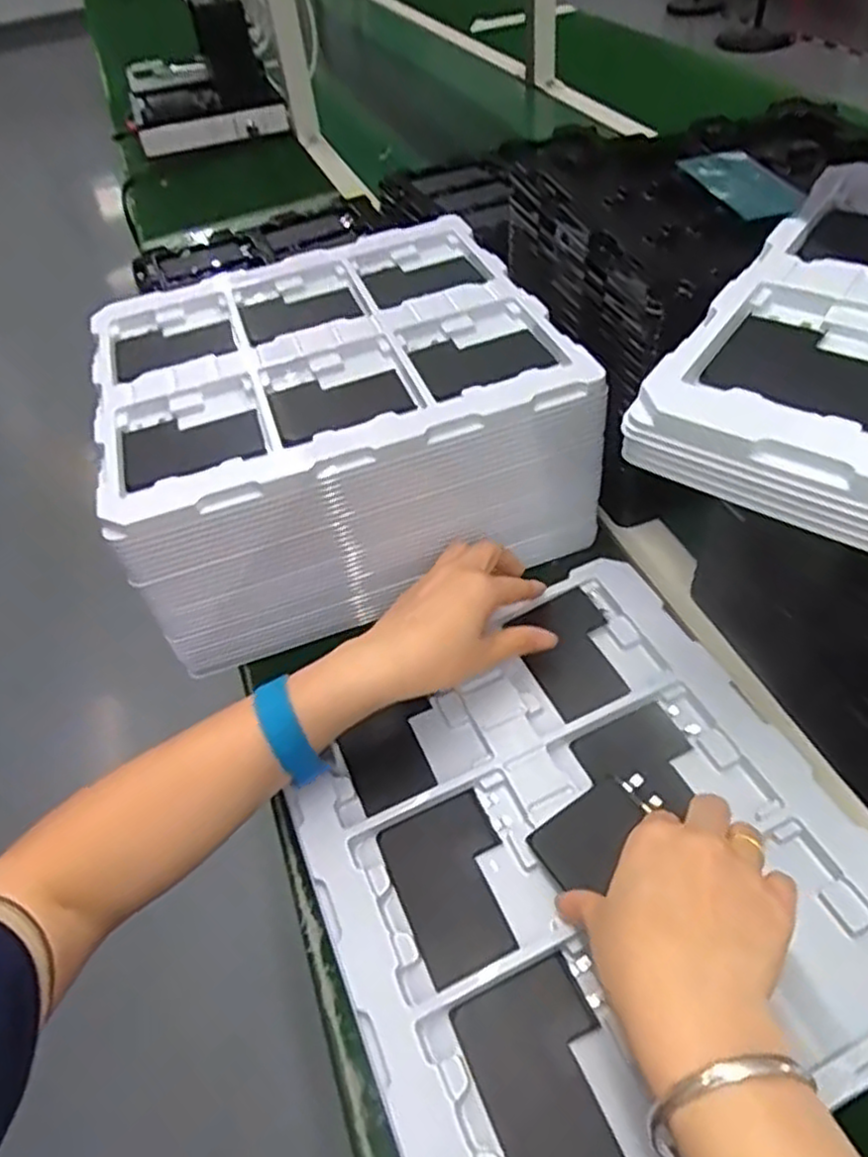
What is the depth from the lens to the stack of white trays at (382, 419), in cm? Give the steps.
Edge pixels: (98, 517), (605, 373)
Real size across the line of sight ≈ 41.2 cm
Apparent size = sqrt((605 - 98)^2 + (517 - 373)^2) = 527 px
Focal length ≈ 710 px
Distance from the camera = focal length * real size / apparent size = 710 * 41.2 / 527 = 55.5 cm
